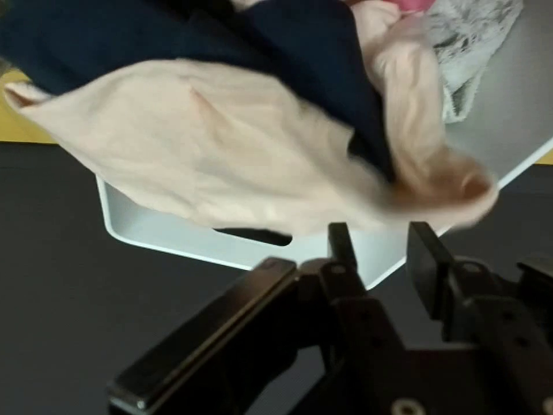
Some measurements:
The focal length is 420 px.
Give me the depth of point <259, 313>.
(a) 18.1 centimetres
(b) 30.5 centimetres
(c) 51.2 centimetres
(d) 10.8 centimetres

d

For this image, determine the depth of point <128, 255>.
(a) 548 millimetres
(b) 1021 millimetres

a

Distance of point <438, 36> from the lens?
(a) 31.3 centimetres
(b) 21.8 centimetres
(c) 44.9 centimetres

a

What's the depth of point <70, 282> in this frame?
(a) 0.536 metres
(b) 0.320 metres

a

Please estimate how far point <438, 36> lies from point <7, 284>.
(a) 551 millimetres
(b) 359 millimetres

a

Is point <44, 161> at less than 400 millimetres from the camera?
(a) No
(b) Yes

a

